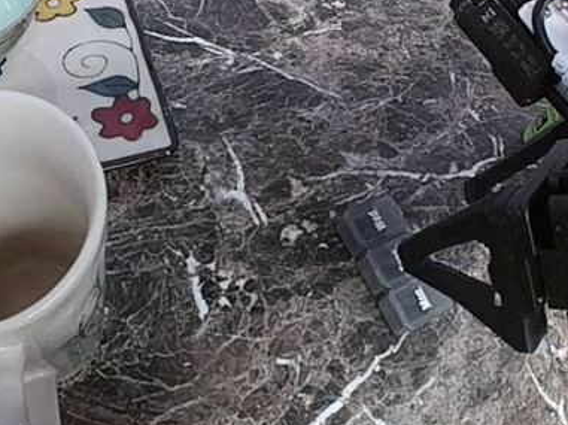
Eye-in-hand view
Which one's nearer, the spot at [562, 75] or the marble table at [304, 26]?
the spot at [562, 75]
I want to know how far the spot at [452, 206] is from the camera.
about 0.374 m
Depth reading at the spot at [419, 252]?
about 0.225 m
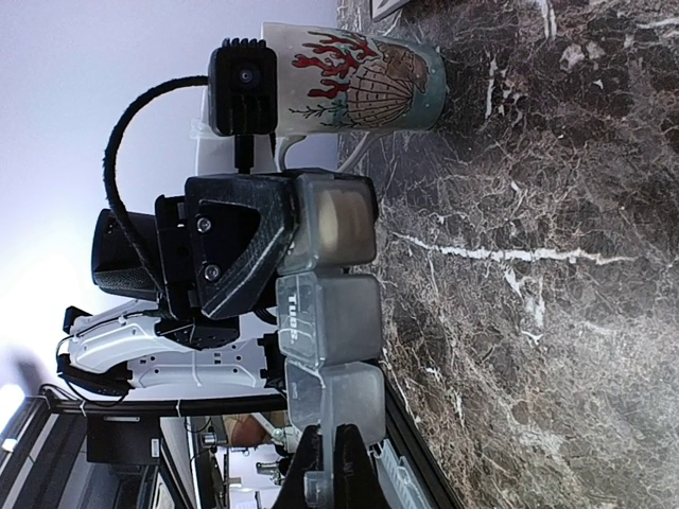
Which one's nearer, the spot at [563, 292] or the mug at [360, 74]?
the spot at [563, 292]
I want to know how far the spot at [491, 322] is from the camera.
about 0.222 m
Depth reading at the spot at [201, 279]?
about 0.156 m
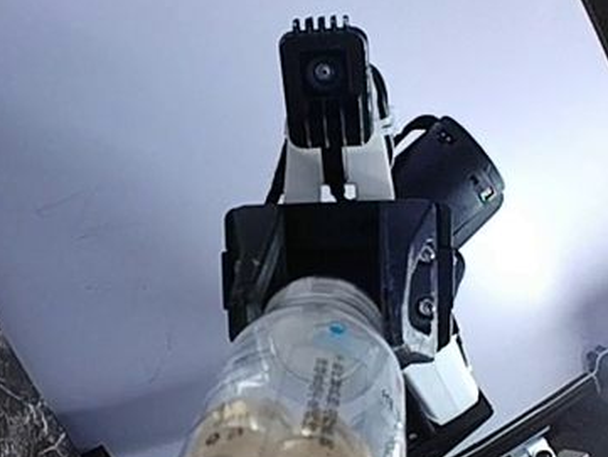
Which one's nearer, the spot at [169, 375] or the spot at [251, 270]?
the spot at [251, 270]
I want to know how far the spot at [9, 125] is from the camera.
about 0.678 m
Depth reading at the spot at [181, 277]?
about 0.735 m
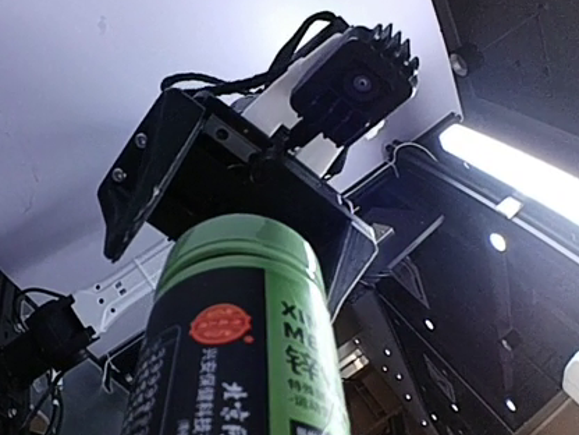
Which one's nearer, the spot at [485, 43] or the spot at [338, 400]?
the spot at [338, 400]
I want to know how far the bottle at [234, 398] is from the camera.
about 0.077 m
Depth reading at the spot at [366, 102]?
about 0.193 m
